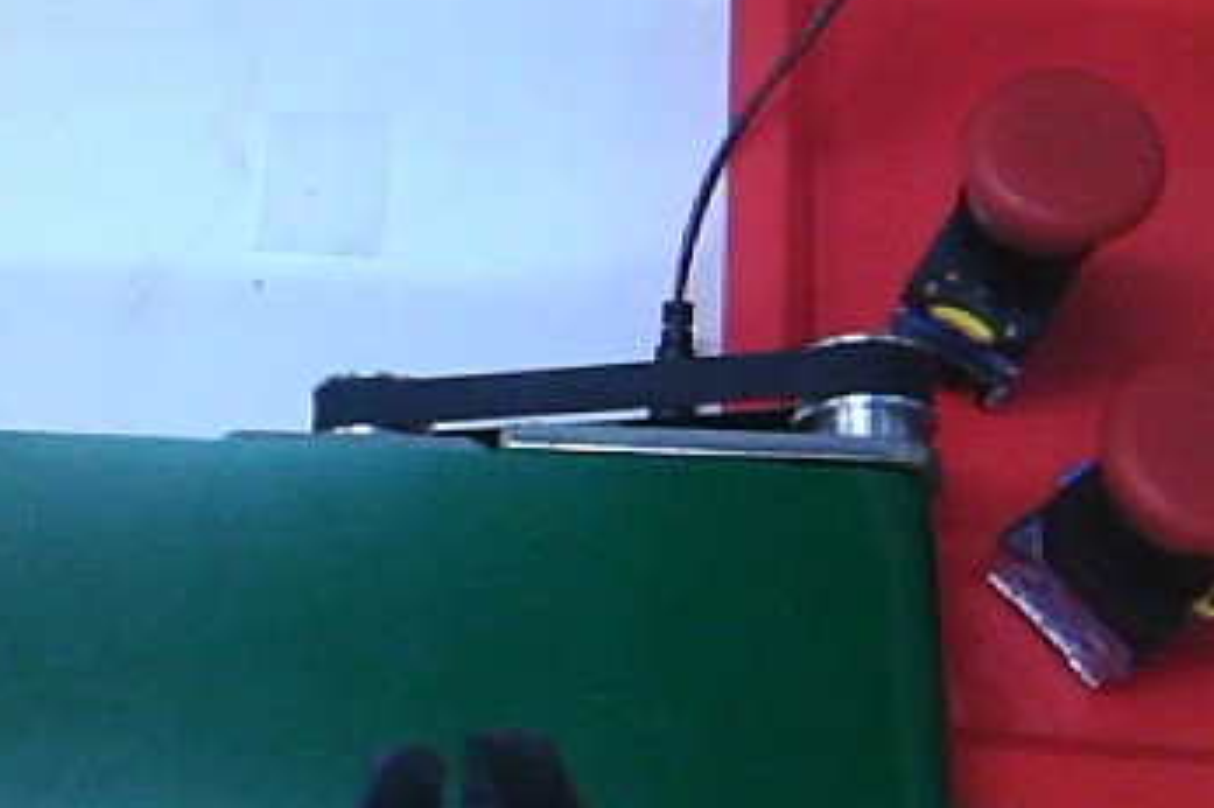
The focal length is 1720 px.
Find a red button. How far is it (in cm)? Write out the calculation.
Location: (1061, 152)
Edge pixels: (963, 162), (1163, 162)
Apparent size = 1163 - 963 = 200 px
Actual size ≈ 3.6 cm
Depth = focal length * actual size / apparent size = 1720 * 3.6 / 200 = 31.0 cm
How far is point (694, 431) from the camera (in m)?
0.311
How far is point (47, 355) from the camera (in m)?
0.396
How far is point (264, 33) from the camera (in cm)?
43.5
